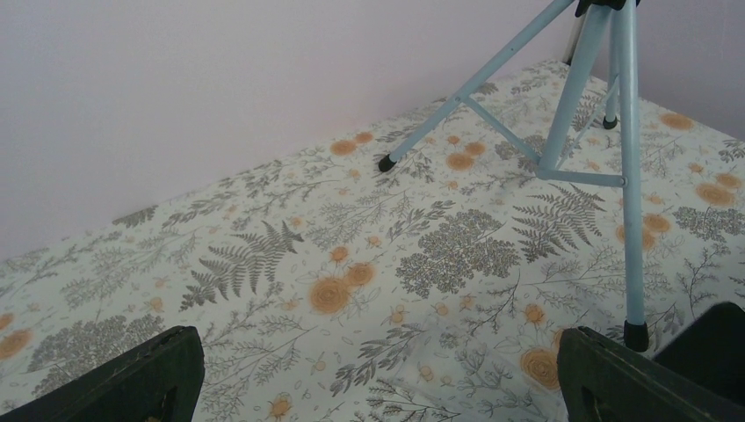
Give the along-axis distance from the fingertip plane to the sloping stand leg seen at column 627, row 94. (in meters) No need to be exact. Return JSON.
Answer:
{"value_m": 0.26}
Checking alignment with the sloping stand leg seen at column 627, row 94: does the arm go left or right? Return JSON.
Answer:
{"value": "right"}
